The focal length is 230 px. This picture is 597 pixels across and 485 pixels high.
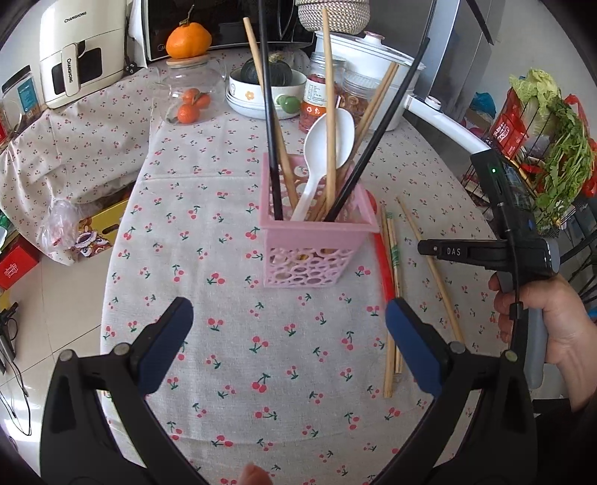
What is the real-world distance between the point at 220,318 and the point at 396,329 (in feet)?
0.494

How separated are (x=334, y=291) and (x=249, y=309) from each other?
0.083 meters

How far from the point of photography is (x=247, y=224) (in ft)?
0.832

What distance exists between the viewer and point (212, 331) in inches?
7.13

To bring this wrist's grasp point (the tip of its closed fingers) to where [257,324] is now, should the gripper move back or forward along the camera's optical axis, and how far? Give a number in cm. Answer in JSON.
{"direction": "forward", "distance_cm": 6.1}

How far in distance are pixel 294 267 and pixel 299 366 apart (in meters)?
0.087

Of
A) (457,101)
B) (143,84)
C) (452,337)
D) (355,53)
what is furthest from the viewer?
(457,101)

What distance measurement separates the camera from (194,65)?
288mm

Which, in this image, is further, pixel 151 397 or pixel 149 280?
pixel 149 280

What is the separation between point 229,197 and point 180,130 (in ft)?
0.650

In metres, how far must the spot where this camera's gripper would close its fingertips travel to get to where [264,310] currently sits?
0.080

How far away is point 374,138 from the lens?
0.484 feet

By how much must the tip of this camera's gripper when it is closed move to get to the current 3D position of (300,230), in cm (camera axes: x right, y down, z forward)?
(0.7, -3.8, 0.8)

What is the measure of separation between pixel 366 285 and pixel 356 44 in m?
0.370

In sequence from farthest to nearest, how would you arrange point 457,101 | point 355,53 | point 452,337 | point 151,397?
point 457,101, point 355,53, point 452,337, point 151,397

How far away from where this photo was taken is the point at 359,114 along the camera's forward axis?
12.85 inches

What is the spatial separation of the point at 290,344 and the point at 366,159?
163 mm

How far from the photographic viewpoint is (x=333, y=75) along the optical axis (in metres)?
0.130

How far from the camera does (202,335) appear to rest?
0.177 meters

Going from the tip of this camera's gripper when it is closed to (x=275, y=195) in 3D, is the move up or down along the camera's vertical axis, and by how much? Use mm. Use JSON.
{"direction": "up", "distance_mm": 64}

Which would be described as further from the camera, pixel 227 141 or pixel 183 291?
pixel 227 141

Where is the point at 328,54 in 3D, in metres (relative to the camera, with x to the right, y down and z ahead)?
(0.028, -0.125, 0.121)

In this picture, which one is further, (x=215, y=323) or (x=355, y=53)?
(x=355, y=53)

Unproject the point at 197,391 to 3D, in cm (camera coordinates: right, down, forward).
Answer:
(-7.5, 13.0, 14.7)

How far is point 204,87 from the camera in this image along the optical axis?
13.47 inches

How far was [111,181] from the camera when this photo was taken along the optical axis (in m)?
0.436

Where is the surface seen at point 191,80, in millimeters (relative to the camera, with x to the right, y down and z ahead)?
(-168, -269, 308)
